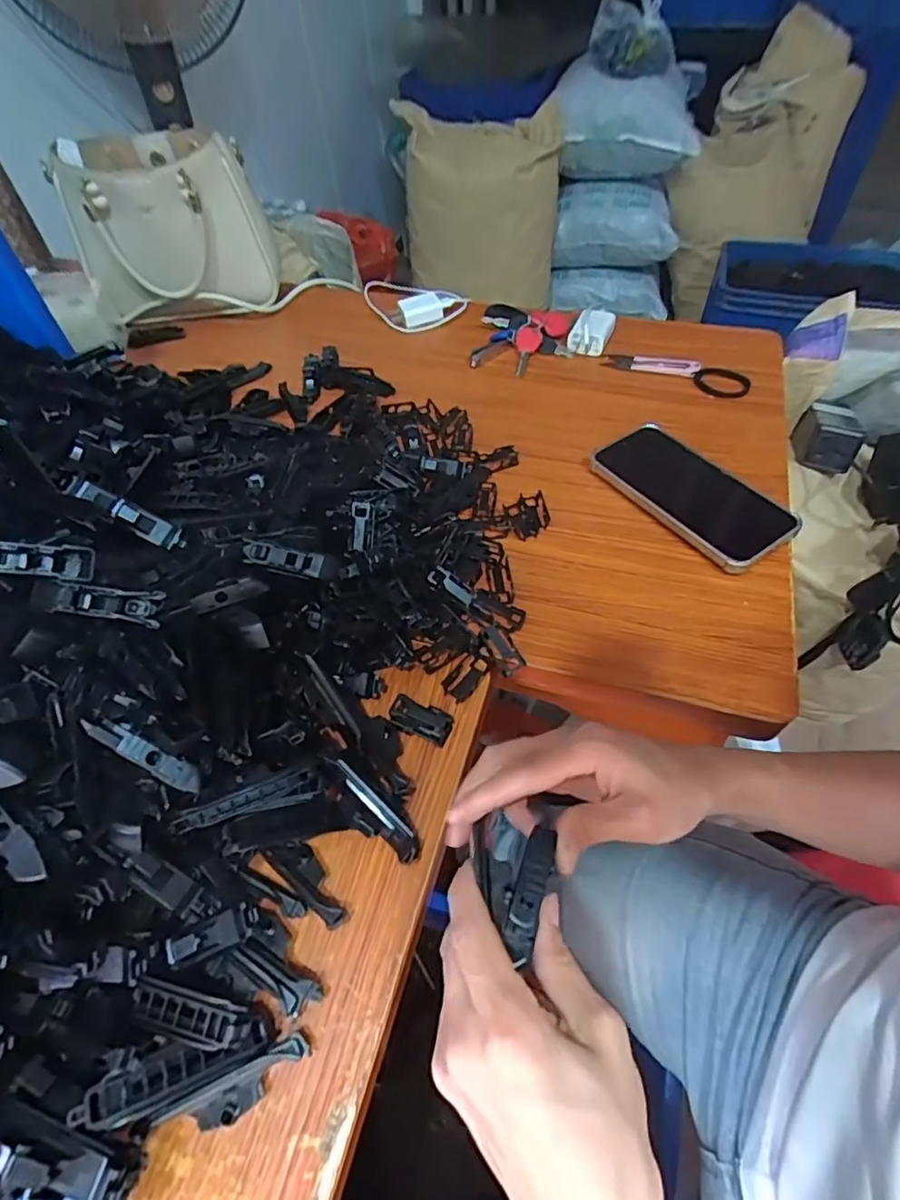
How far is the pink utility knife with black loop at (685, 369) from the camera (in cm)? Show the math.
Edge pixels: (605, 356), (750, 390)
Real size parallel to the image plane ~ 15.3 cm
Size in pixels = sqrt((750 - 605)**2 + (390 - 356)**2) = 149 px
Focal length ~ 570 px
Distance from the camera = focal length * real size / size in pixels = 570 * 15.3 / 149 = 58.5 cm
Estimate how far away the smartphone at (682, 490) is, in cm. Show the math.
Edge pixels: (605, 446), (771, 552)
Real size parallel to the image plane ~ 16.6 cm
Size in pixels = sqrt((771 - 605)**2 + (552 - 446)**2) = 197 px
Distance from the camera = focal length * real size / size in pixels = 570 * 16.6 / 197 = 48.0 cm
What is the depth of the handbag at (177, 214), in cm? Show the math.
Edge pixels: (70, 225), (271, 227)
Real size parallel to the image plane ~ 23.9 cm
Size in pixels = sqrt((271 - 70)**2 + (227 - 225)**2) = 201 px
Distance from the camera = focal length * real size / size in pixels = 570 * 23.9 / 201 = 67.8 cm
